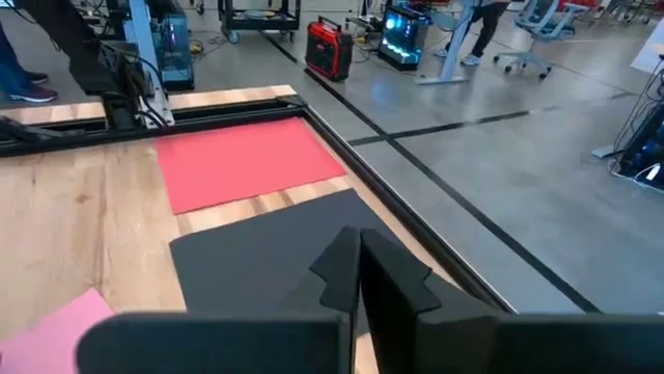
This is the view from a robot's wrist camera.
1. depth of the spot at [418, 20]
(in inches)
128.4 in.
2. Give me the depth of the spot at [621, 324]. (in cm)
3.5 cm.
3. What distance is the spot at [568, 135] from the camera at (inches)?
110.4 in.
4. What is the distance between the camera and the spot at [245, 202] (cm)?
54.0 cm.
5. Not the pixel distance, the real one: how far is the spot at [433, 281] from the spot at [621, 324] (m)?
0.036 m.
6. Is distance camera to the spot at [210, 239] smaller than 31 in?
Yes.
